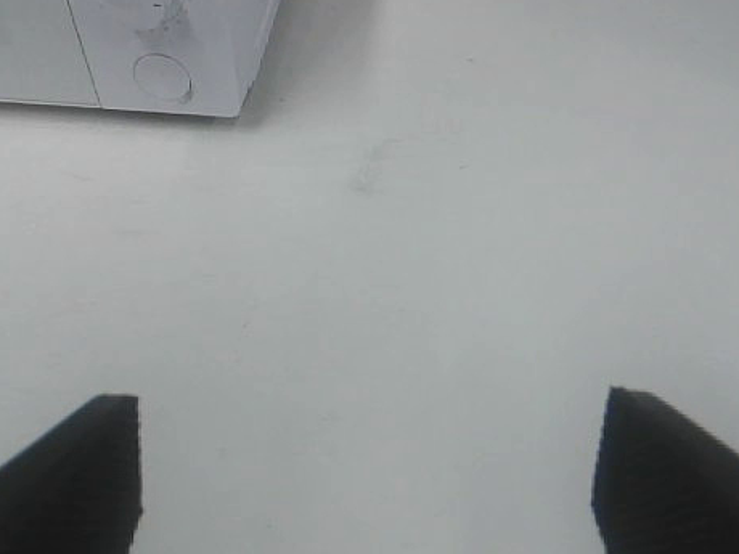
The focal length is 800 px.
**Question:** Depth estimate for the spot at x=421, y=426, please.
**Answer:** about 39.6 centimetres

**Question:** Say the depth of the spot at x=338, y=7.
**Answer:** about 63.7 centimetres

**Question:** the depth at the spot at x=272, y=530?
**Answer:** about 36.3 centimetres

**Question:** Please tell me the depth of the spot at x=551, y=493 as seen from the camera.
**Answer:** about 37.4 centimetres

**Question:** In three-dimensional space, how far apart are the spot at x=715, y=183 and the spot at x=272, y=530?
**Answer:** about 34.5 centimetres

**Question:** Give the 3D distance separating the spot at x=551, y=493 and the spot at x=421, y=426.
**Answer:** about 6.7 centimetres

**Question:** How much more distant than the spot at x=257, y=474 is the spot at x=715, y=183?
**Answer:** about 12.8 centimetres

